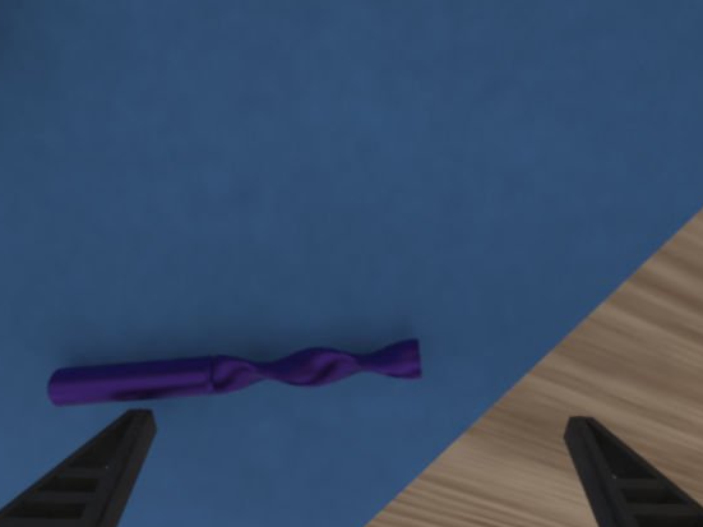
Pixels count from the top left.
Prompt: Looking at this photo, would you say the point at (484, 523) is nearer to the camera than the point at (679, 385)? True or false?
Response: False.

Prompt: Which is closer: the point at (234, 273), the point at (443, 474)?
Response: The point at (234, 273).

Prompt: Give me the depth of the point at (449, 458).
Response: 10.9 centimetres.

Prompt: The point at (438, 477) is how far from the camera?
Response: 11.3 centimetres.

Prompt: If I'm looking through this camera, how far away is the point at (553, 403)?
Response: 9.9 centimetres.

